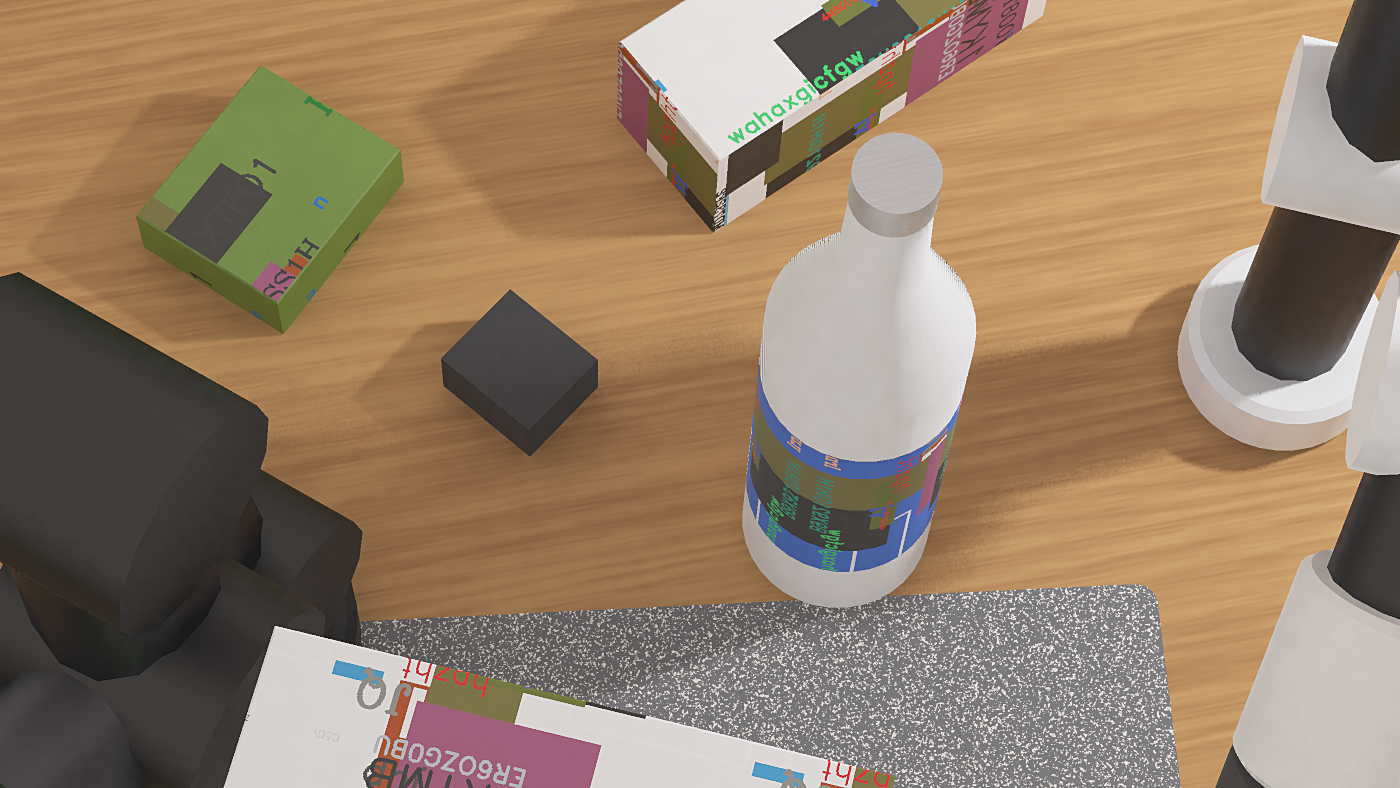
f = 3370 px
**Is the width of the box at (271, 199) above 0.17 feet? (yes/no)**
Yes.

**camera to the bottle distance pls
In feet, please.**
4 feet.

**Can the hand, opened 0.3 feet, get around the block at (520, 372)? (yes/no)**
Yes.

